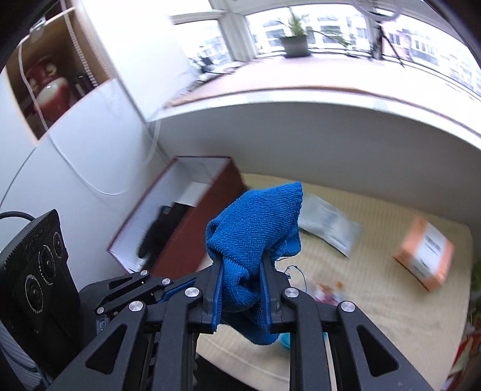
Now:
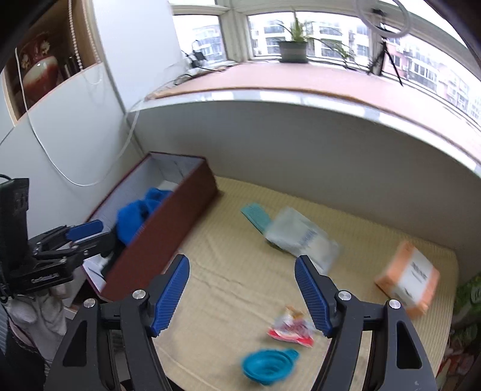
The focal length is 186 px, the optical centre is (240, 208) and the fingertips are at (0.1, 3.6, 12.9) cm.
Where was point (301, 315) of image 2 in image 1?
[330, 289]
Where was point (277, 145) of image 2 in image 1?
[294, 139]
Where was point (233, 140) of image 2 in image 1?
[253, 138]
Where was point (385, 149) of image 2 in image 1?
[393, 134]
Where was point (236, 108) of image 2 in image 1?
[251, 109]
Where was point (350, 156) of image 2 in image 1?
[361, 143]
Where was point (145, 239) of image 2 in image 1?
[181, 240]
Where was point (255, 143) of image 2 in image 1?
[274, 139]
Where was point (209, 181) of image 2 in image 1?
[235, 179]
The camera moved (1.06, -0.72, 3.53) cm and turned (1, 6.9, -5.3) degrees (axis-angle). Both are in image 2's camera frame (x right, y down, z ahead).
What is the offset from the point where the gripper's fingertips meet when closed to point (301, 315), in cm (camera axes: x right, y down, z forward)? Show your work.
In image 1: (330, 289)
Lens distortion: too large to triangulate
Depth by eye ≈ 20.6 cm
Right of the camera ≈ 8.0 cm
Down from the camera ≈ 14.0 cm
Offset = (right, down, depth) − fingertips = (8.0, 14.0, 20.6) − (0.1, 3.6, 12.9) = (7.9, 10.4, 7.7) cm
Between the fingers? no
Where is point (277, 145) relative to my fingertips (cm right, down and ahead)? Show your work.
In image 1: (294, 139)
Lens distortion: small
Without the rotation = (294, 139) rotated by (-1, -6.9, 5.3) degrees = (276, 149)
Parallax in y = 149 − 145 = 4 px, too small to triangulate
Depth by eye ≈ 29.5 cm
Right of the camera ≈ 6.1 cm
Down from the camera ≈ -10.4 cm
Offset = (right, down, depth) − fingertips = (6.1, -10.4, 29.5) − (0.1, 3.6, 12.9) = (6.0, -14.0, 16.6) cm
Between the fingers? no
